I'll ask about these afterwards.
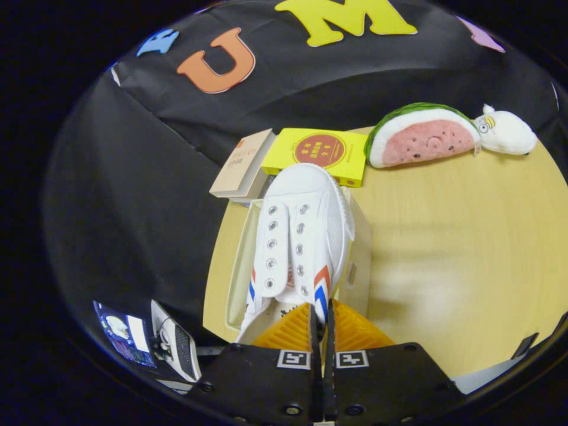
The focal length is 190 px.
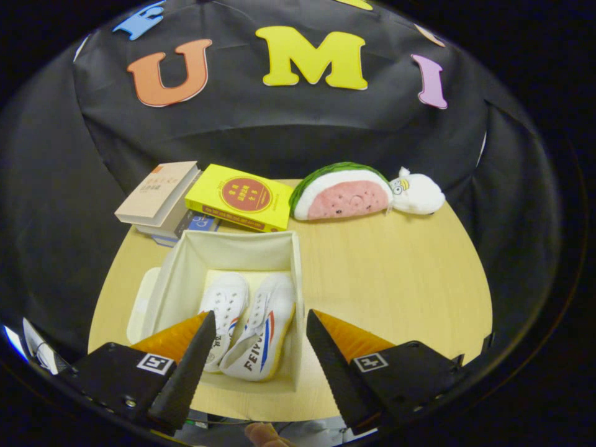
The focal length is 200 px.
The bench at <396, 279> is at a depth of 40.1 cm.
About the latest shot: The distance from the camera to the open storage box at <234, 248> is 30.8 cm.
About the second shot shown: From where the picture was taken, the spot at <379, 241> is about 48.5 cm away.
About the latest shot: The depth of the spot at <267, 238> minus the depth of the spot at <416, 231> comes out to -23.0 cm.
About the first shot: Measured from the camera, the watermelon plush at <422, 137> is 27.3 cm away.
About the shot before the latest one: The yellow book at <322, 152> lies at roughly 43.0 cm from the camera.
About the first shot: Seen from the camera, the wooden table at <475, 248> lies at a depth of 20.2 cm.
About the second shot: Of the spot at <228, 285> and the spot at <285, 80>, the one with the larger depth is the spot at <285, 80>.
